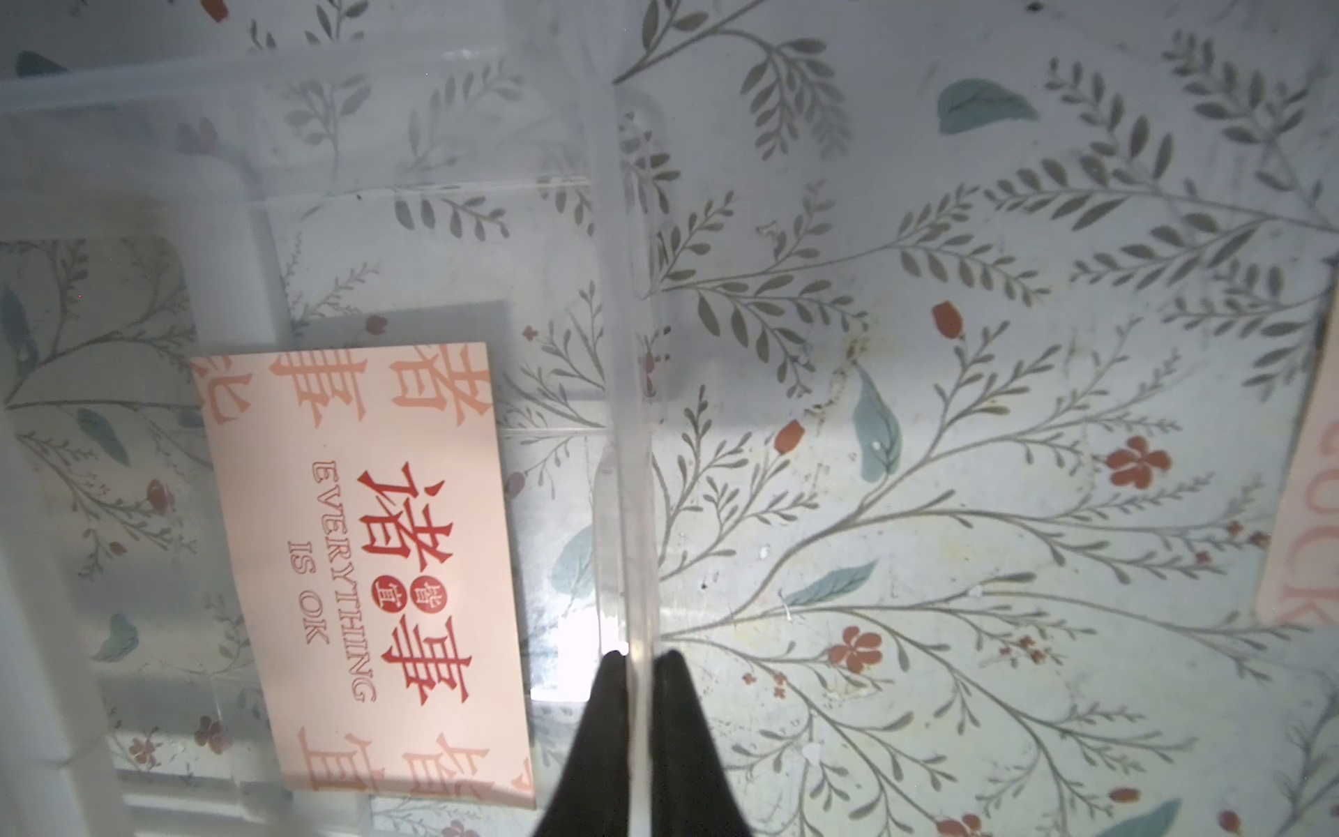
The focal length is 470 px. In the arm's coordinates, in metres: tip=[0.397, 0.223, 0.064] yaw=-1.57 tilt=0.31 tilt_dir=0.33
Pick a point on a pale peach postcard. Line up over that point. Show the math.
Pale peach postcard: pixel (351, 437)
Going straight down, the gripper lands at: (669, 553)
Offset right in the image ≈ -0.100 m
Offset up in the image ≈ 0.033 m
Image right, in the arm's axes = (cos(yaw), sin(yaw)) = (cos(-1.57), sin(-1.57)) = (0.001, -1.000)
Image up, in the arm's axes = (-sin(yaw), cos(yaw)) = (1.000, 0.001)
Move = offset right × image right + offset up × image up = -0.100 × (0.001, -1.000) + 0.033 × (1.000, 0.001) = (0.033, 0.100) m
Target = tip + move = (0.397, 0.223) + (0.033, 0.100) = (0.430, 0.323) m
Distance to move = √(0.033² + 0.100²) = 0.105 m
Lined up before moving (within 0.02 m)? 0.105 ≥ 0.02, so no
